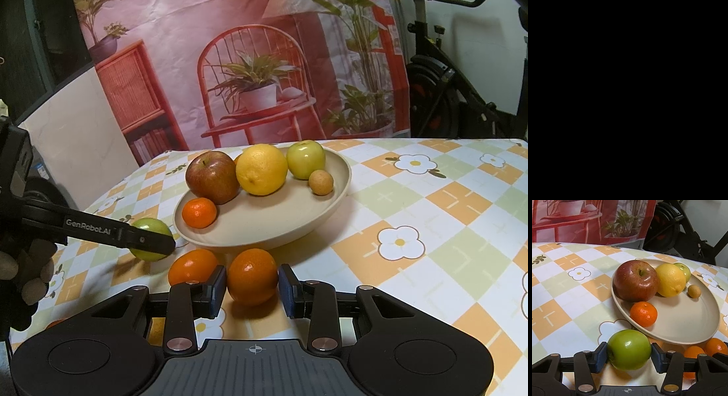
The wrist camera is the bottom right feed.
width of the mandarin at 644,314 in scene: 37 millimeters
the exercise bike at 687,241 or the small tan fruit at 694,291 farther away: The exercise bike
